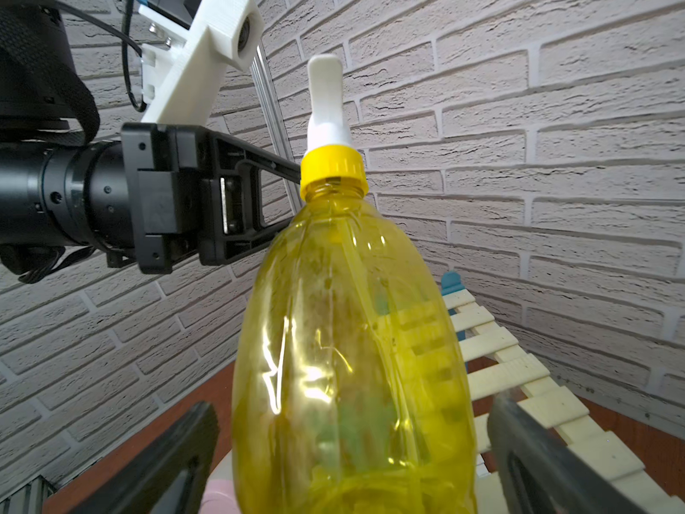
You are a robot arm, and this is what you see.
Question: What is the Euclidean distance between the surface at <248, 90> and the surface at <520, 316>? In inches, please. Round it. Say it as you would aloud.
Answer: thirty-one inches

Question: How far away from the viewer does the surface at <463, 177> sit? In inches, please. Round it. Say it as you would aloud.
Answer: nineteen inches

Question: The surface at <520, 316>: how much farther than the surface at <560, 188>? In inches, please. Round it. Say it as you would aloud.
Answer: five inches

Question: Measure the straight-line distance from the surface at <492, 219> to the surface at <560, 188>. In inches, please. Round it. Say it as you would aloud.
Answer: four inches

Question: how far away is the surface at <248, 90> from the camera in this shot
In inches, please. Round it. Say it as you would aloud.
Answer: twenty-nine inches

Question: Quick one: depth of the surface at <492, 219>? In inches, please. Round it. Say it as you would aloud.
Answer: nineteen inches

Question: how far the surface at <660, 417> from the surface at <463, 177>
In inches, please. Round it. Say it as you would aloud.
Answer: eighteen inches

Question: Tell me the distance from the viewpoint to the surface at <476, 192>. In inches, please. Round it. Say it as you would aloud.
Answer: nineteen inches

